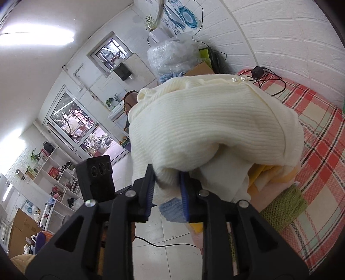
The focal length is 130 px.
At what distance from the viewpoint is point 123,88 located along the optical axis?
1867 mm

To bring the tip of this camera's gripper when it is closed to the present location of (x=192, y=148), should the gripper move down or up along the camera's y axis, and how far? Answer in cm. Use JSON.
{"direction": "up", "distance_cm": 2.8}

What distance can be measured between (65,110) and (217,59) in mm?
2519

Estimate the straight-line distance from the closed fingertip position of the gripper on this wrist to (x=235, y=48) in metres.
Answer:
0.795

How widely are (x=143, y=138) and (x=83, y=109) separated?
2.346 m

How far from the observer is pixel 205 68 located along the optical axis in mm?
777

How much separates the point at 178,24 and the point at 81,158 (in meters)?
2.985

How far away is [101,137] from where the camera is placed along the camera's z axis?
7.875 feet

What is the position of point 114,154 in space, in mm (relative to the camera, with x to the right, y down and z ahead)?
(-1048, 366, 2459)

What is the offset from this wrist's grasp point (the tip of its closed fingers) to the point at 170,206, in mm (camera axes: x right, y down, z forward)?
(3, 48, 11)

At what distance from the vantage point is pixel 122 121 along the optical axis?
178.1 centimetres

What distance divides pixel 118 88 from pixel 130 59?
1.557 feet

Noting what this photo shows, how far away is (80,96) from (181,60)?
185.7 cm

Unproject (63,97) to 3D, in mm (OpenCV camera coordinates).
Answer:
(-1870, -681, 1754)

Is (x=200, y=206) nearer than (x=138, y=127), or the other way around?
(x=200, y=206)

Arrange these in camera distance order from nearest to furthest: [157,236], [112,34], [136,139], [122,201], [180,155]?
[122,201]
[180,155]
[136,139]
[157,236]
[112,34]

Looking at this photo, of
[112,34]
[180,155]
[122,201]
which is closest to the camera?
[122,201]

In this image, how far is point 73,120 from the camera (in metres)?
2.040

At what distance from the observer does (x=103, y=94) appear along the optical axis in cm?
187.0

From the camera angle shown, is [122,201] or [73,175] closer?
[122,201]

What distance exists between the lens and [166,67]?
843mm

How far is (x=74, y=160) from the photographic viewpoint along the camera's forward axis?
2.319 metres

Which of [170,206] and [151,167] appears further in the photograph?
[170,206]

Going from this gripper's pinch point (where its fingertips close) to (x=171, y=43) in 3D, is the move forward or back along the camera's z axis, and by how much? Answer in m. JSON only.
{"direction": "forward", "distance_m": 0.604}

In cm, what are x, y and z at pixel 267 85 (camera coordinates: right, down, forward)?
(42.6, -21.4, 41.4)

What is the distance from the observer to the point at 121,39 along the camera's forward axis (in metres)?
1.486

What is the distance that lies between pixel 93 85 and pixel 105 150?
1.362 m
